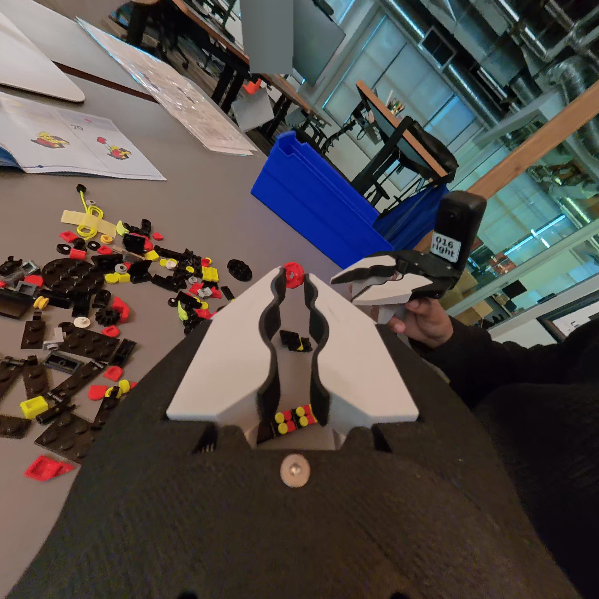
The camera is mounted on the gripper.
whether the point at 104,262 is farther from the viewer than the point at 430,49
no
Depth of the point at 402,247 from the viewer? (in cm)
roughly 207 cm
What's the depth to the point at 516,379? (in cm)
roughly 38 cm
